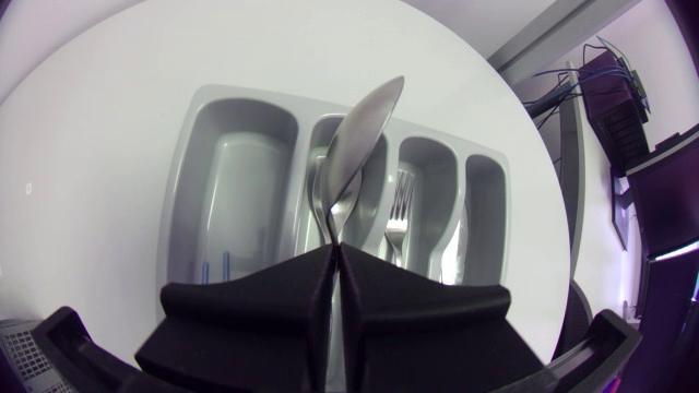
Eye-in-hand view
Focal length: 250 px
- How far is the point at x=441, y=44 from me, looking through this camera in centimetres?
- Approx. 30.2 cm.
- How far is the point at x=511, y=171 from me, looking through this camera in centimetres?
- Approx. 28.2 cm.
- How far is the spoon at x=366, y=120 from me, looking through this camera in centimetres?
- Approx. 8.6 cm.
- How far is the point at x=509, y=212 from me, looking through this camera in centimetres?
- Approx. 19.6 cm.
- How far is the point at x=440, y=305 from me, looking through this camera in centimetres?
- Approx. 4.1 cm.
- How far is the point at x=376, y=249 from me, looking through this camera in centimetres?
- Approx. 18.9 cm.
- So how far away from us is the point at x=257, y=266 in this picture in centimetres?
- Approx. 18.9 cm.
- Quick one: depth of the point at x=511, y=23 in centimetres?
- Approx. 47.1 cm.
